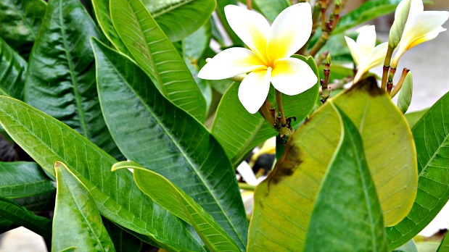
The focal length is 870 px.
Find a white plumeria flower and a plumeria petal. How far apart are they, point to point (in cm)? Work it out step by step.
White plumeria flower: pixel (265, 53), depth: about 54.1 cm
Plumeria petal: pixel (231, 64), depth: about 53.3 cm
Gap in the image plane: about 2.2 cm
Depth gap = 54.1 - 53.3 = 0.8 cm
Straight-line distance = sqrt(gap in the image plane^2 + depth gap^2) = sqrt(2.2^2 + 0.8^2) = 2.3 cm
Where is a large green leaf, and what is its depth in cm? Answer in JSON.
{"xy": [168, 140], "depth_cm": 59.9}
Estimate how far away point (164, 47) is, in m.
0.612
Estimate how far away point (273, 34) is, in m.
0.531
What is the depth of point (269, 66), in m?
0.541
